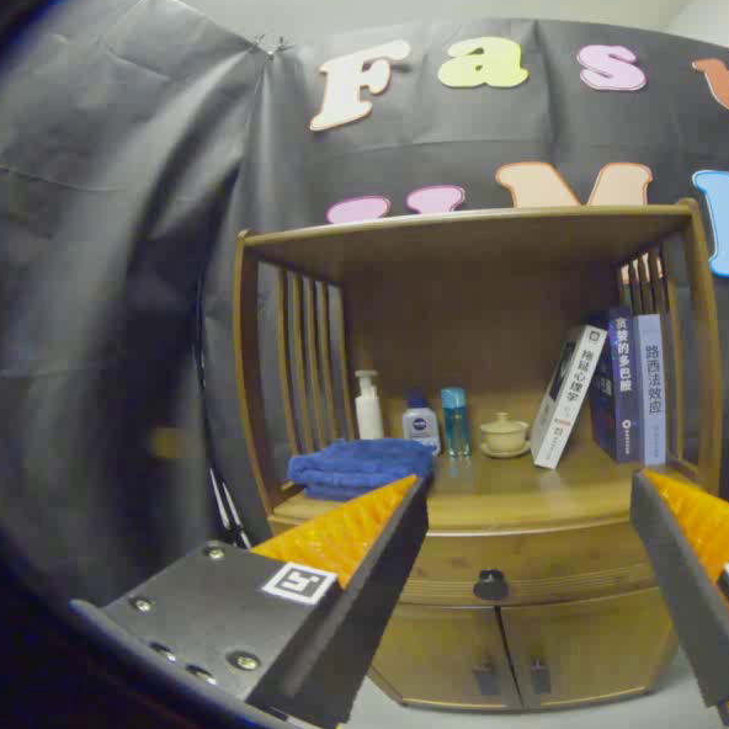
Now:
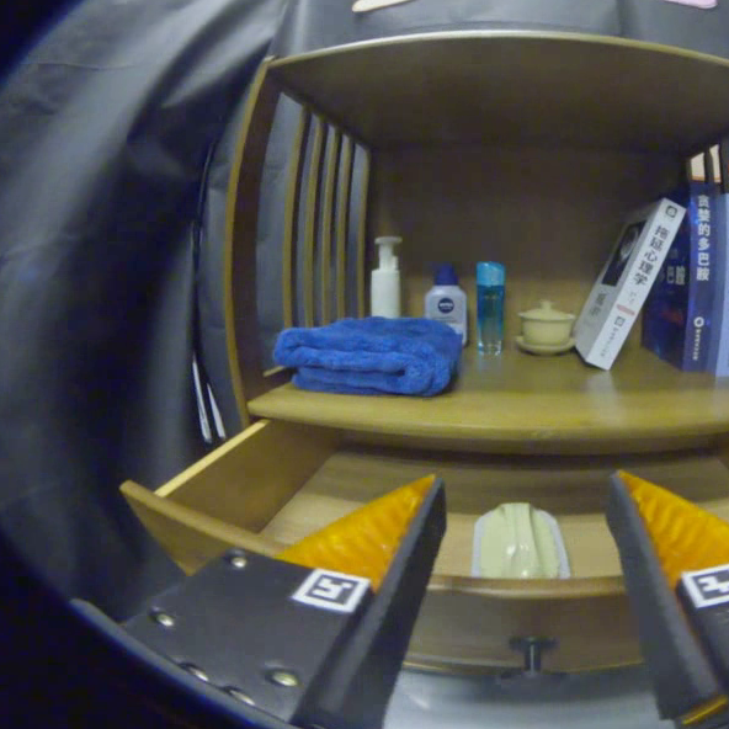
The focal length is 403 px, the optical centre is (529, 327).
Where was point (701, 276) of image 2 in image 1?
[624, 387]
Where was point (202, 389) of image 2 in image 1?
[219, 488]
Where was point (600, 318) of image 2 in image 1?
[544, 428]
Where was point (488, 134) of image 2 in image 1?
[438, 271]
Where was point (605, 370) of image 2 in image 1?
[552, 469]
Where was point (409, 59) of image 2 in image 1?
[357, 237]
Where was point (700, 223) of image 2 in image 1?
[619, 343]
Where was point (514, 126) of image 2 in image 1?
[458, 265]
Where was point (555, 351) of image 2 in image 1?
[514, 455]
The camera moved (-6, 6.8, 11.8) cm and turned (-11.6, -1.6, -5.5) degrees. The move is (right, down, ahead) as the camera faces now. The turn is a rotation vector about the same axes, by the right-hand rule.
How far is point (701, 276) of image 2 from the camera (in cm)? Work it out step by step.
Match in image 1: (624, 387)
Lens distortion: too large to triangulate
Depth by eye ≈ 46.3 cm
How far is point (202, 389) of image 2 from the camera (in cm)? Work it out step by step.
Match in image 1: (219, 488)
Lens distortion: too large to triangulate
Depth by eye ≈ 62.6 cm
